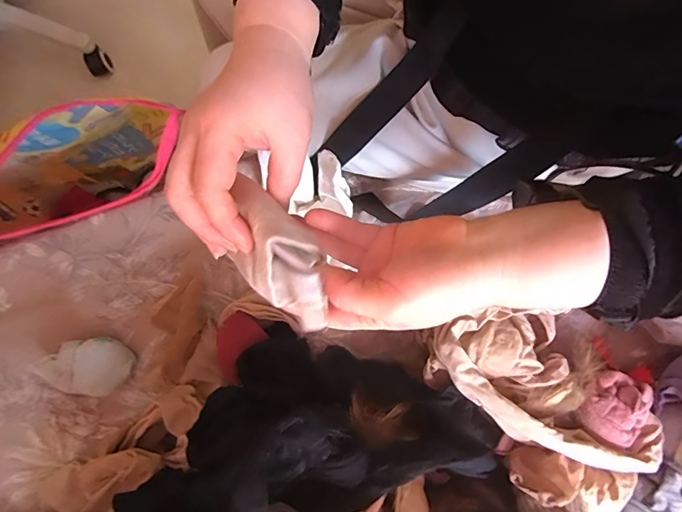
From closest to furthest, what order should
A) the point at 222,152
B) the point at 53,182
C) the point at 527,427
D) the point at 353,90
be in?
the point at 222,152 < the point at 527,427 < the point at 353,90 < the point at 53,182

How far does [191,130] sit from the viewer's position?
24.1 centimetres

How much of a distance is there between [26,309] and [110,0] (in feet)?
2.994

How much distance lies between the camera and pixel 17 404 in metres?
0.472

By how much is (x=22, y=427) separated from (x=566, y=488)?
530mm

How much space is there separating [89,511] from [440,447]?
30.0 cm

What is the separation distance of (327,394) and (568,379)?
227 mm

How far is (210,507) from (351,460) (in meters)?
0.104

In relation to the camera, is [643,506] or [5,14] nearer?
[643,506]

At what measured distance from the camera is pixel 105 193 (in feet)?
2.740

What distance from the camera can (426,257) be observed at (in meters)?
0.239

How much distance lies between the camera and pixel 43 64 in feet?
3.452

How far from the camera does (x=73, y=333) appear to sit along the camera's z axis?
18.84 inches

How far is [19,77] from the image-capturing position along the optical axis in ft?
3.328

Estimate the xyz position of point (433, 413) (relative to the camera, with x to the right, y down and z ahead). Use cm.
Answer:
(8.0, 13.5, 36.4)

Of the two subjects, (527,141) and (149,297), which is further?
(149,297)

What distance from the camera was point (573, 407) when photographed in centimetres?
37.3

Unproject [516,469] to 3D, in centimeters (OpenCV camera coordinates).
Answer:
(13.9, 16.9, 33.0)

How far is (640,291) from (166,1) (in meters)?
1.285

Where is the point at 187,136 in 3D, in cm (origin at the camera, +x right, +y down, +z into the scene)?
(-8.6, -6.7, 24.5)

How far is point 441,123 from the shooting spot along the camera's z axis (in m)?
0.387

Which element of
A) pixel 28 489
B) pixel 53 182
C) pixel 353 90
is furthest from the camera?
pixel 53 182

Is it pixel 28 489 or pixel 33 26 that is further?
pixel 33 26
